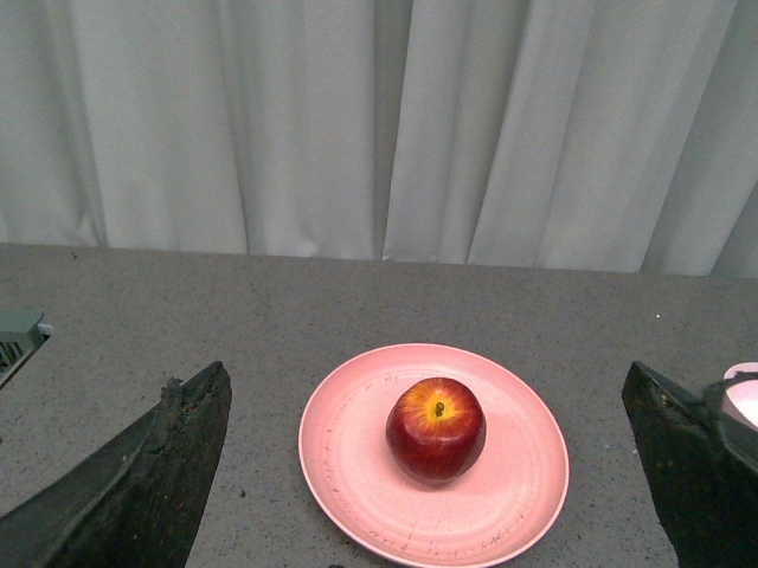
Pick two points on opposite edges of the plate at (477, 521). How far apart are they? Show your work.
True size ~ 22.2 cm
Opposite edges: (300, 456), (566, 456)
Size in pixels = 566 - 300 = 266 px
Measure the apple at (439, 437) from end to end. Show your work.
True size ~ 7.6 cm
Opposite edges: (413, 384), (459, 475)
Size in pixels = sqrt((459 - 413)**2 + (475 - 384)**2) = 102 px
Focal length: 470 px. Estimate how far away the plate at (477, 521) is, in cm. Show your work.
Depth = focal length * true size / size in pixels = 470 * 22.2 / 266 = 39.2 cm
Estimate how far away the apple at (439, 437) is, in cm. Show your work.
Depth = focal length * true size / size in pixels = 470 * 7.6 / 102 = 35.0 cm
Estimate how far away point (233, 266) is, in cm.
66.9
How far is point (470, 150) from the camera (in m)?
0.615
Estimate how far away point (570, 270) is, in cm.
71.7
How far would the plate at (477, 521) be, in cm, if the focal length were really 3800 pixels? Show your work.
Depth = focal length * true size / size in pixels = 3800 * 22.2 / 266 = 317.1 cm
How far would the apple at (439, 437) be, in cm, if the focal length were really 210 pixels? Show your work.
Depth = focal length * true size / size in pixels = 210 * 7.6 / 102 = 15.6 cm
